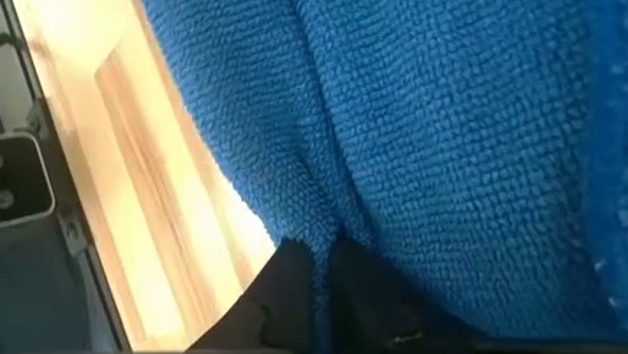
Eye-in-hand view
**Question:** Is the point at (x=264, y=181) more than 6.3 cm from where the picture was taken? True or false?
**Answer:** True

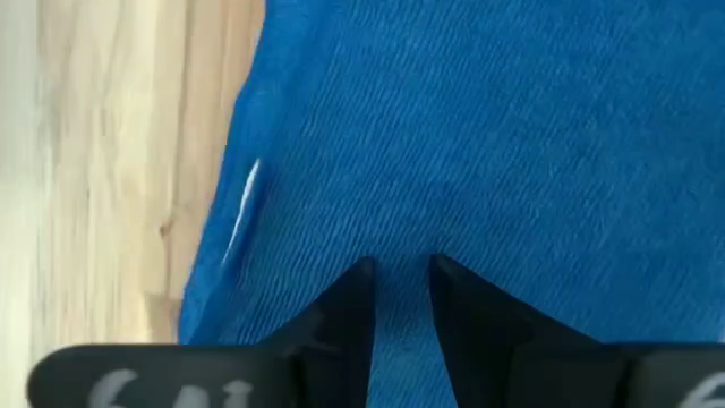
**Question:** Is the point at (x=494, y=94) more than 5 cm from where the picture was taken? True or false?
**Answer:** True

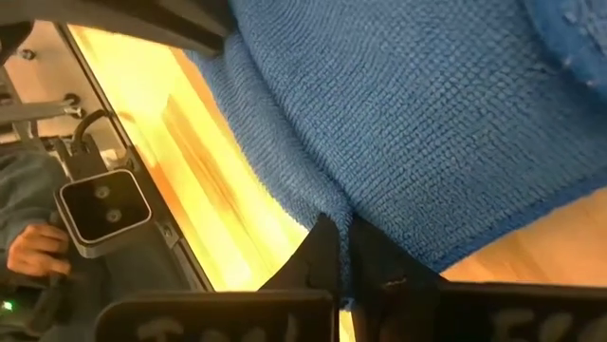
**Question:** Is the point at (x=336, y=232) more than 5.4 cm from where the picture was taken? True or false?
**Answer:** True

